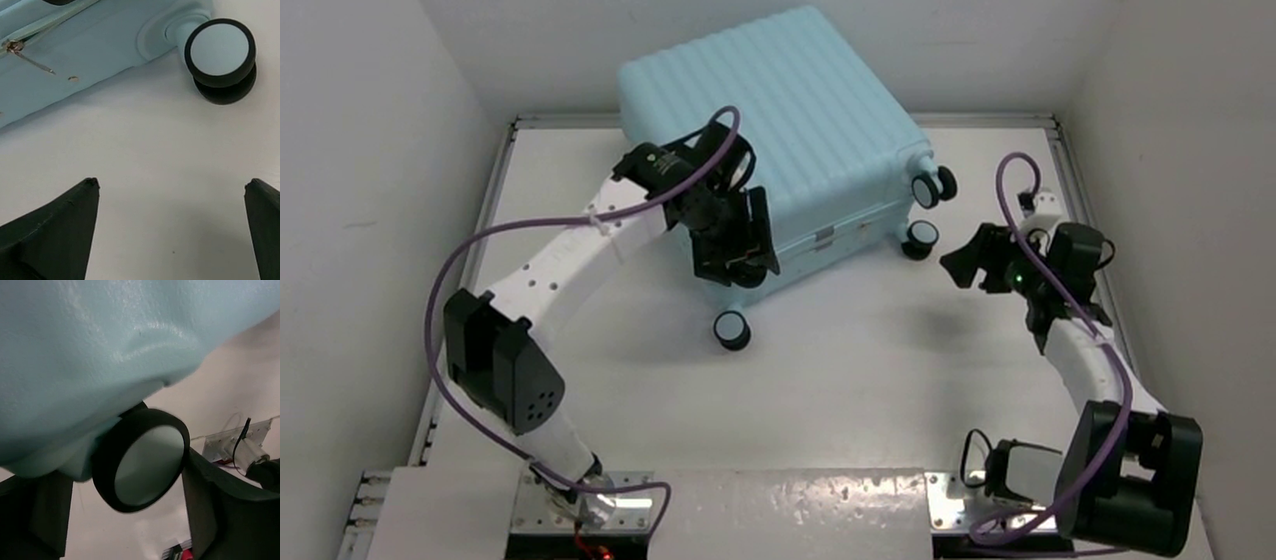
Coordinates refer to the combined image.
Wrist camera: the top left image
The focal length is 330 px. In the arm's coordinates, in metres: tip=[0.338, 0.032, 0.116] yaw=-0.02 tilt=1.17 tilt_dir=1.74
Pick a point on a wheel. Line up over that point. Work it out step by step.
Wheel: at (220, 55)
Where the gripper would land: (237, 204)
Gap right in the picture: about 0.006 m (measured in the arm's xy plane; from this camera angle, the point appears left of the landing spot)
Gap up in the picture: about 0.103 m
Picture right, in the arm's axes = (cos(yaw), sin(yaw)) = (cos(-0.02), sin(-0.02)) = (1.000, -0.020)
Picture up, in the arm's axes = (-sin(yaw), cos(yaw)) = (0.020, 1.000)
Move = gap right * picture right + gap up * picture up = 0.006 * (1.000, -0.020) + 0.103 * (0.020, 1.000) = (0.008, 0.103) m
Goal = tip + move = (0.338, 0.032) + (0.008, 0.103) = (0.346, 0.135) m
Length of the move = sqrt(0.008^2 + 0.103^2) = 0.103 m
Lined up before the move (within 0.02 m)? 0.103 >= 0.02, so no
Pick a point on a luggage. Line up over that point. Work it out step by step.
Luggage: at (31, 44)
Where the gripper would land: (237, 204)
Gap right in the picture: about -0.107 m
Gap up in the picture: about 0.105 m
Picture right, in the arm's axes = (cos(yaw), sin(yaw)) = (cos(-0.02), sin(-0.02)) = (1.000, -0.020)
Picture up, in the arm's axes = (-sin(yaw), cos(yaw)) = (0.020, 1.000)
Move = gap right * picture right + gap up * picture up = -0.107 * (1.000, -0.020) + 0.105 * (0.020, 1.000) = (-0.105, 0.107) m
Goal = tip + move = (0.338, 0.032) + (-0.105, 0.107) = (0.233, 0.139) m
Length of the move = sqrt((-0.105)^2 + 0.107^2) = 0.150 m
Lined up before the move (within 0.02 m)? 0.150 >= 0.02, so no
